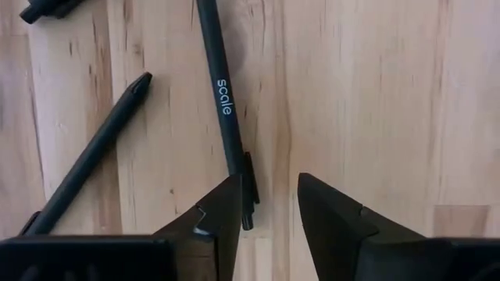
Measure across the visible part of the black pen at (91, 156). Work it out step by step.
Real size ≈ 1.0 cm
Edges: (83, 150), (98, 162)
Size in the image = sqrt((98 - 83)^2 + (162 - 150)^2) = 19 px
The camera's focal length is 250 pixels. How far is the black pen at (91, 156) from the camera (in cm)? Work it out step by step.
Distance from the camera = focal length * real size / size in the image = 250 * 1.0 / 19 = 13.2 cm
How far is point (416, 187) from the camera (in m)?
0.143
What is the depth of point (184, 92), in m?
0.138
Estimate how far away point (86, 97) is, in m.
0.138
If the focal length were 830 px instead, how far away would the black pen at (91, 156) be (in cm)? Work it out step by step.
Distance from the camera = focal length * real size / size in the image = 830 * 1.0 / 19 = 43.7 cm
